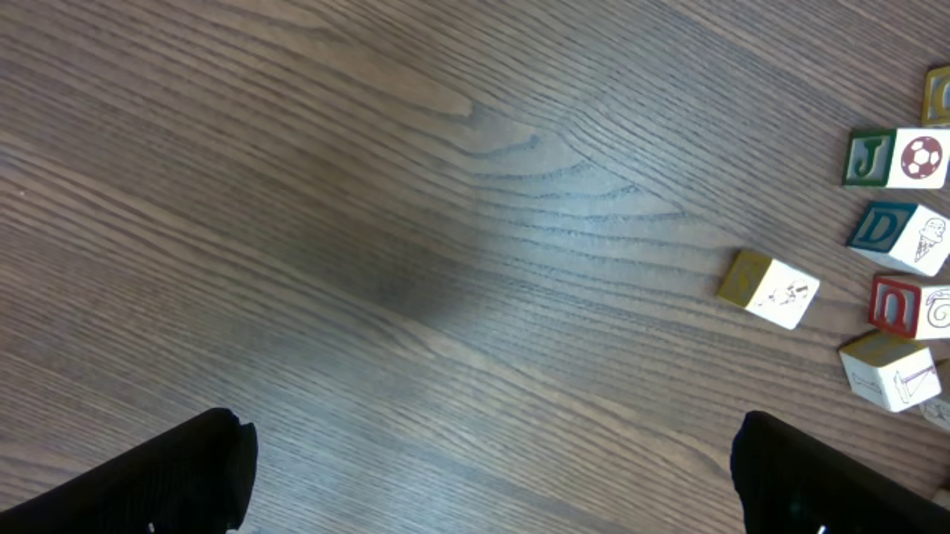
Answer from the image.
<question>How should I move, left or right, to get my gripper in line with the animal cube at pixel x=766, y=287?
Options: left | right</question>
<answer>right</answer>
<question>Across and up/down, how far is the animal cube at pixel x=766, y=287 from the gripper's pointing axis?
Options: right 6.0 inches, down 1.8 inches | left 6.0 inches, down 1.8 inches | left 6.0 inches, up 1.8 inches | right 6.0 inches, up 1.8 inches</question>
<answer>right 6.0 inches, down 1.8 inches</answer>
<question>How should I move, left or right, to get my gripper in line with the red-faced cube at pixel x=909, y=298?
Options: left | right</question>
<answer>right</answer>
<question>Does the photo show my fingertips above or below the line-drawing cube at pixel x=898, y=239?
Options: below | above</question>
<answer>below</answer>
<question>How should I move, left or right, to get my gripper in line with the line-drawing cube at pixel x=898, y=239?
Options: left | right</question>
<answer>right</answer>
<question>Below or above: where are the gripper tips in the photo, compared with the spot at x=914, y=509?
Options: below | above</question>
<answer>above</answer>
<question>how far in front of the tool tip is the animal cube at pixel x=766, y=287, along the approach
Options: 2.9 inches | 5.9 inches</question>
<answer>5.9 inches</answer>
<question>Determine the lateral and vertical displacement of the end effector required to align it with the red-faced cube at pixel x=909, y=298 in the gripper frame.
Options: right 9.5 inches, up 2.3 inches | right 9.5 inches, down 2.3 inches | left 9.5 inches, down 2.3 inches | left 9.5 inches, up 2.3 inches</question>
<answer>right 9.5 inches, down 2.3 inches</answer>
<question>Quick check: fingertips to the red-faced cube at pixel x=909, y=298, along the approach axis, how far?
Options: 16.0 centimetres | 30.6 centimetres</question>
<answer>16.0 centimetres</answer>
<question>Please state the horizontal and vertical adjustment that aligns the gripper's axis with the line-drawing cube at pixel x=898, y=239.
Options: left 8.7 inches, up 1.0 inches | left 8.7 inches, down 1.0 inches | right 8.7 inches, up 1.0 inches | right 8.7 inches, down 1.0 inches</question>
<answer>right 8.7 inches, down 1.0 inches</answer>
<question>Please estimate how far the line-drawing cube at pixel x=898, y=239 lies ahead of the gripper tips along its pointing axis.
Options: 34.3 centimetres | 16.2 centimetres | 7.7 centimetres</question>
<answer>16.2 centimetres</answer>
